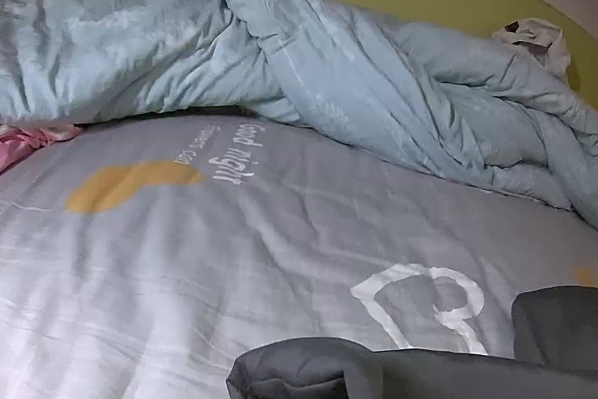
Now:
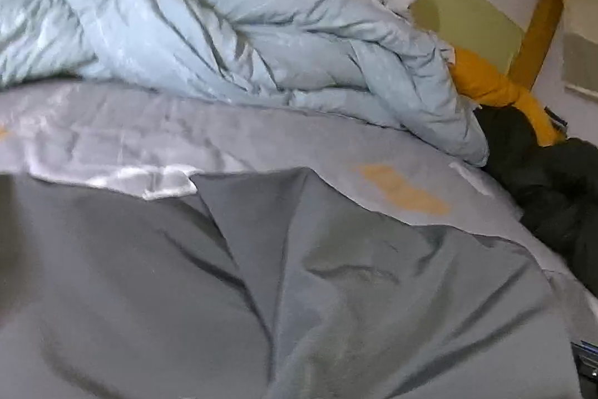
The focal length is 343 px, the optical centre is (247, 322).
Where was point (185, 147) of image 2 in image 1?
[442, 240]
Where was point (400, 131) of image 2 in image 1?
[572, 213]
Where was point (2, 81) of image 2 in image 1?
[163, 104]
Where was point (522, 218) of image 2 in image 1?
out of view
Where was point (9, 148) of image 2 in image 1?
[217, 200]
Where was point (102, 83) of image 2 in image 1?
[286, 127]
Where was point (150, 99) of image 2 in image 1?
[356, 159]
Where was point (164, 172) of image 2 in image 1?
[434, 275]
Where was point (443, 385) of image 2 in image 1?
out of view
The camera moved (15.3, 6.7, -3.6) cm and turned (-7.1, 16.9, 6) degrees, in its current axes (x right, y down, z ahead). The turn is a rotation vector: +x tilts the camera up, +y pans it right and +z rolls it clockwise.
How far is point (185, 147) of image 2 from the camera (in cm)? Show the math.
Match in image 1: (442, 240)
Lens distortion: too large to triangulate
Depth by eye ≈ 34.7 cm
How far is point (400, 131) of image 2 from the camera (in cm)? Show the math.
Match in image 1: (572, 213)
Lens distortion: too large to triangulate
Depth by eye ≈ 60.0 cm
